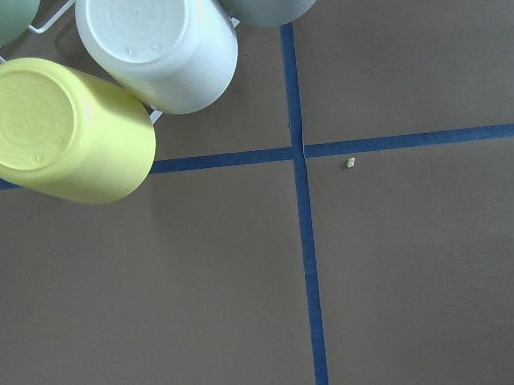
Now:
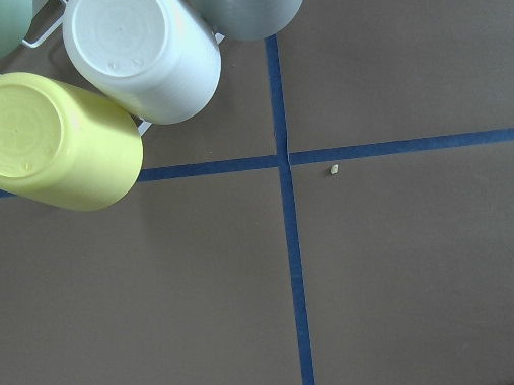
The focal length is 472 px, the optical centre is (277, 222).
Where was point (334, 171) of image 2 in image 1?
[350, 164]
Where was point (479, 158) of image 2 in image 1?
[500, 152]
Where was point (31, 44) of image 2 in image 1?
[38, 29]
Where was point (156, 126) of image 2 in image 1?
[168, 115]
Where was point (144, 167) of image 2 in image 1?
[156, 159]
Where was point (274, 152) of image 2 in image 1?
[289, 144]
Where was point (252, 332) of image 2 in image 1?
[265, 330]
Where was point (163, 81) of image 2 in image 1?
[181, 68]
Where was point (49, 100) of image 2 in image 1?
[61, 88]
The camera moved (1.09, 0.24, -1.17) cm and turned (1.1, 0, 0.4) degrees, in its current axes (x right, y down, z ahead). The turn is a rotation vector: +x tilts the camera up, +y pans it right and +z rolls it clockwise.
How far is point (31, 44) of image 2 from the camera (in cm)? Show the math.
In image 1: (38, 29)
Lens distortion: small
Without the rotation = (38, 29) rotated by (-1.1, 0, -0.4) degrees = (39, 41)
Shift in x = 39 - 31 = 8 px, too small to triangulate
Depth ≈ 37.4 cm
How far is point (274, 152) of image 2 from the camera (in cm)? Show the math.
In image 1: (289, 144)
Lens distortion: small
Without the rotation = (289, 144) rotated by (-1.1, 0, -0.4) degrees = (288, 153)
Shift in x = 288 - 274 = 14 px
Pixels from centre = 288 - 277 = 11 px
Depth = (focal length × move right - pixels from centre × move ahead) / shift = (472 × 1.09 - 11 × (-1.17)) / 14 = (514.48 - (-12.87)) / 14 = 527.35 / 14 = 37.7 cm
